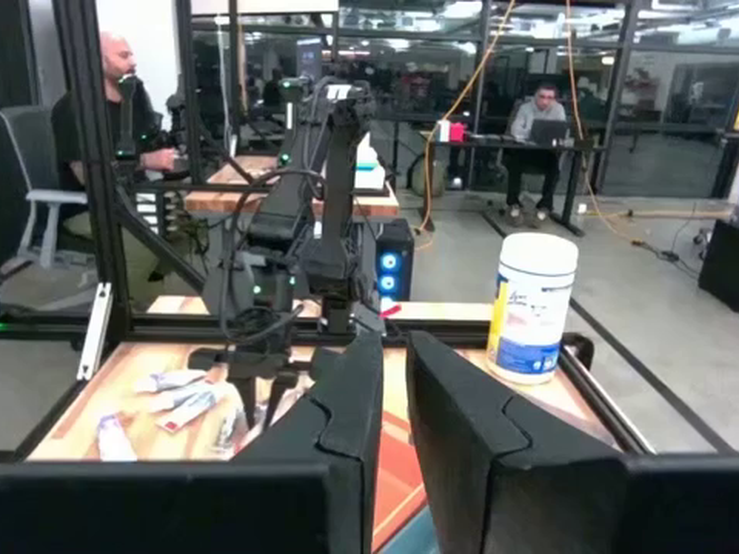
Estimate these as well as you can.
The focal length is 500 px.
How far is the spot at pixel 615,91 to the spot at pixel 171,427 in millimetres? 4695 mm
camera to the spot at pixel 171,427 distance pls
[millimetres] 586 mm
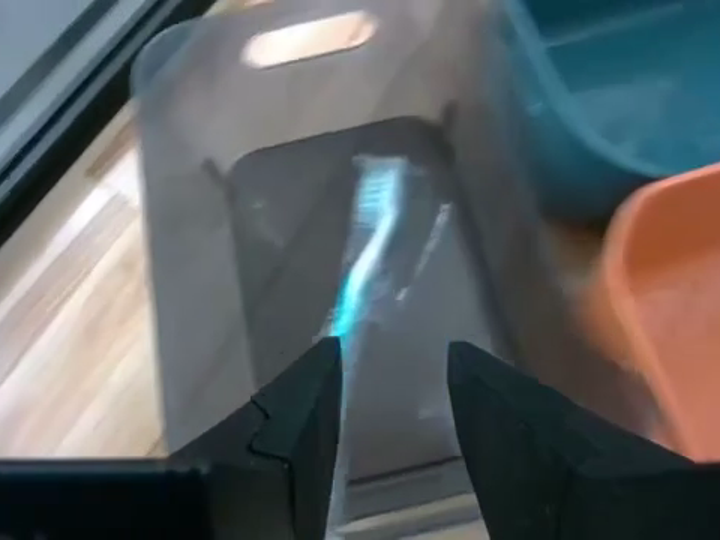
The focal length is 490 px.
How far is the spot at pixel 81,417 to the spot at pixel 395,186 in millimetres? 190 mm
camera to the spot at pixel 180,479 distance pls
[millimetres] 35 mm
